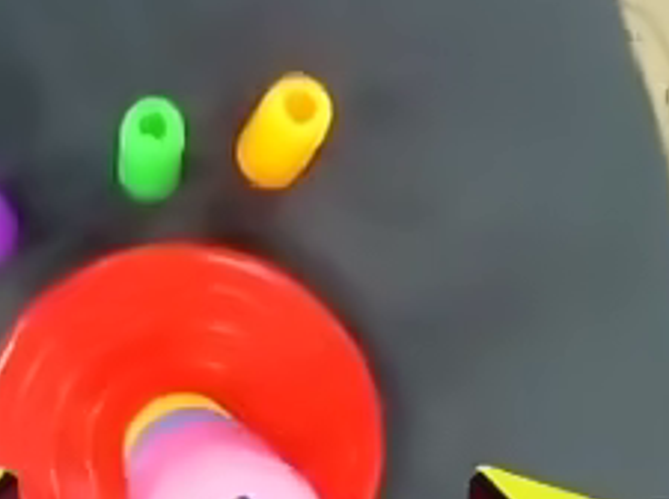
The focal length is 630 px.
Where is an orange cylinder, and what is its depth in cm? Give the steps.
Position in the image: (286, 129)
Edges: (252, 113), (314, 150)
Apparent size = √((314 − 252)² + (150 − 113)²) = 72 px
Actual size ≈ 2.9 cm
Depth = focal length × actual size / apparent size = 630 × 2.9 / 72 = 25.4 cm
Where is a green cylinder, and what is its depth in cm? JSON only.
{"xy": [156, 123], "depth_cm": 23.6}
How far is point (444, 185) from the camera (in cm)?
30.8
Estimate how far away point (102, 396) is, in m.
0.239
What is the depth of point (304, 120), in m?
0.250
